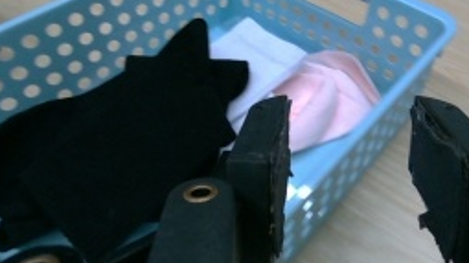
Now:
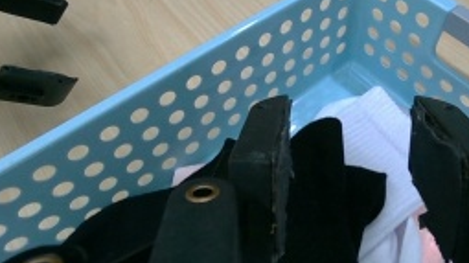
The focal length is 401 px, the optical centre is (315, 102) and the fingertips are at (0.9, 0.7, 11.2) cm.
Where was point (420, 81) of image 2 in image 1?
[282, 14]
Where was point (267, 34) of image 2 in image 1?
out of view
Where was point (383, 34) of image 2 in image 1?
out of view
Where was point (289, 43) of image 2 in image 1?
out of view
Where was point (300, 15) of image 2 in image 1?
out of view
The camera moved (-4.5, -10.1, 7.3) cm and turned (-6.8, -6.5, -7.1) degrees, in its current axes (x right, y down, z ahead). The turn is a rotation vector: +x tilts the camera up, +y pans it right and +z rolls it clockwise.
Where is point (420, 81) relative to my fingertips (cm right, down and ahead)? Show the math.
In image 1: (282, 14)
Lens distortion: small
Without the rotation = (282, 14) rotated by (6.8, 6.5, 7.1) degrees = (342, -38)
Shift in y = -38 - 81 = -119 px
Pixels from centre = -38 - 102 = -140 px
Depth = (focal length * move down - pixels from centre * move ahead) / shift = (401 * (-10.1) - (-140) * 7.3) / (-119) = (-4050.1 - (-1022)) / (-119) = -3028.1 / (-119) = 25.4 cm
Right of the camera = (x - centre x) * depth / focal length = (420 - 315) * 25.4 / 401 = 6.7 cm
Down from the camera = (y - centre y) * depth / focal length = (81 - 102) * 25.4 / 401 = -1.3 cm
From the fingertips = (right, down, depth) - fingertips = (6.7, -1.3, 25.4) - (0.9, 0.7, 11.2) = (5.8, -2.0, 14.2) cm
Would the fingertips close on that exact spot? no
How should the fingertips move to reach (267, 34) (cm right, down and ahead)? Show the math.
In image 1: out of view, so can't triangulate
Depth ~ 21.8 cm
Right of the camera = (x - centre x) * depth / focal length = (267 - 315) * 21.8 / 401 = -2.6 cm
Down from the camera = (y - centre y) * depth / focal length = (34 - 102) * 21.8 / 401 = -3.7 cm
From the fingertips = (right, down, depth) - fingertips = (-2.6, -3.7, 21.8) - (0.9, 0.7, 11.2) = (-3.5, -4.4, 10.6) cm
Would the fingertips close on that exact spot? no
